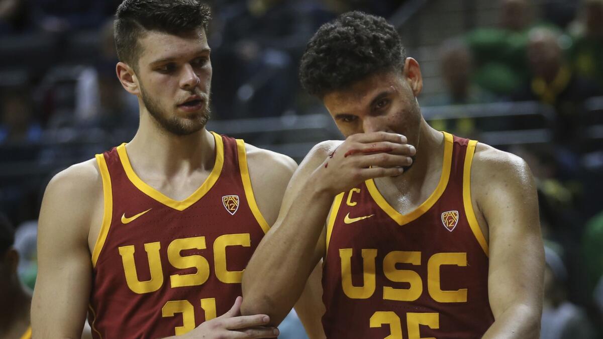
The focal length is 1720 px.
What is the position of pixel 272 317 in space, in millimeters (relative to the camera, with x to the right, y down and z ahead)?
(-115, 576, 6695)

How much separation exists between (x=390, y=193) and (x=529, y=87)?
9.52 metres

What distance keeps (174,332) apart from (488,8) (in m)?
15.0

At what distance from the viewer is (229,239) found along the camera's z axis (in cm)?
707

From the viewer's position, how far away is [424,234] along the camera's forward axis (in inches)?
263

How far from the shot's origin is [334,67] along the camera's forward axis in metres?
6.53

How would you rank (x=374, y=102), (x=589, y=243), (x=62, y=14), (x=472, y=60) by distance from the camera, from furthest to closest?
(x=62, y=14)
(x=472, y=60)
(x=589, y=243)
(x=374, y=102)

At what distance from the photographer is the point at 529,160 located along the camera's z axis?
14289mm

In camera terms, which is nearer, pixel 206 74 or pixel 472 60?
pixel 206 74

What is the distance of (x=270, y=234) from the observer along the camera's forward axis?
670 centimetres

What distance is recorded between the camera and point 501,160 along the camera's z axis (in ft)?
21.9

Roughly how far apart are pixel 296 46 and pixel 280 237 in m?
12.9

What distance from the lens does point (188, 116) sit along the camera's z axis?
704 centimetres

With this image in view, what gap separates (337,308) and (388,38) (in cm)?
109

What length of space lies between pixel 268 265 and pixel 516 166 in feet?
3.38

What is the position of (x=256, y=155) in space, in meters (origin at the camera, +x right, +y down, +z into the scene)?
(-0.20, -0.06, 7.55)

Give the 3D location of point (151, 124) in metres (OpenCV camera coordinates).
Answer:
(-0.64, -0.19, 7.34)

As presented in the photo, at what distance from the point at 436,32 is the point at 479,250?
15.3 meters

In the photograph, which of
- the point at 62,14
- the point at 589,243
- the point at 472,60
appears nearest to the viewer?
the point at 589,243

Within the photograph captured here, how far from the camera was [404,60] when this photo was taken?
6801 mm

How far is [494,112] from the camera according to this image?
15477mm

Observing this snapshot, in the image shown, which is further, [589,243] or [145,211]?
[589,243]
